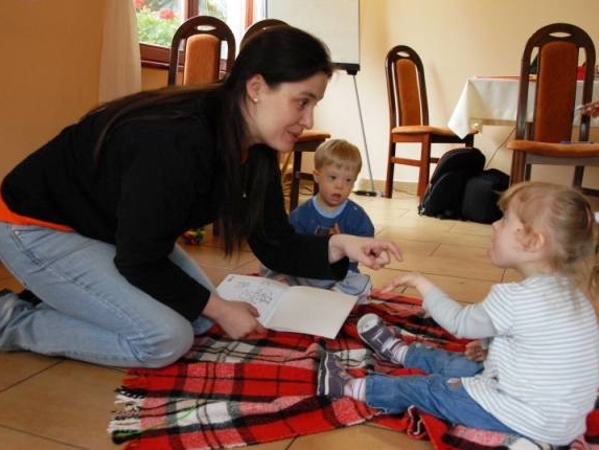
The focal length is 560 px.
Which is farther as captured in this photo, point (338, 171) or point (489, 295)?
point (338, 171)

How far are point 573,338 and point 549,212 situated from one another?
0.67ft

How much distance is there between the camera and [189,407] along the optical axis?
1.00 meters

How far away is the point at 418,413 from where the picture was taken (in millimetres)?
998

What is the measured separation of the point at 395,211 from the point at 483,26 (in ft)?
5.20

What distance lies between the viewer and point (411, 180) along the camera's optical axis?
4526 mm

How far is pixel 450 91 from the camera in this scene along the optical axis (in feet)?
13.9

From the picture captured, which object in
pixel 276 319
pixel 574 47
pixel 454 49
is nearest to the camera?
pixel 276 319

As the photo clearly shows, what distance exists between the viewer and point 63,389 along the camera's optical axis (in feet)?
3.52

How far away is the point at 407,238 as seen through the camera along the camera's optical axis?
2733 millimetres

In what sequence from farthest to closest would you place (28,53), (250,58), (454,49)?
(454,49), (28,53), (250,58)

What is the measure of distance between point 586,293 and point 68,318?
1.05 m

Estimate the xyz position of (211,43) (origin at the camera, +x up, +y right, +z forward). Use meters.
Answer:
(0.84, -0.41, 2.61)

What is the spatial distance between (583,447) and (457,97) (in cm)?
360

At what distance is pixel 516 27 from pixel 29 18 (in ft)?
10.6

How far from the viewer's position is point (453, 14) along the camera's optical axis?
4.11 m

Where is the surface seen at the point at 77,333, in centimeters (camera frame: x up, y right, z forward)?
(-23, -46, 117)

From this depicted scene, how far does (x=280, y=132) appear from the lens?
1120 mm

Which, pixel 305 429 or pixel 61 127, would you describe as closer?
pixel 305 429

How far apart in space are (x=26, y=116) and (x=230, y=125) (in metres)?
1.33

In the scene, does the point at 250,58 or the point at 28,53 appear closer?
the point at 250,58

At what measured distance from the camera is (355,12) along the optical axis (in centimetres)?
401

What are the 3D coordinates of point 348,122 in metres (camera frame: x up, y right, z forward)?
(0.83, 0.40, 4.62)
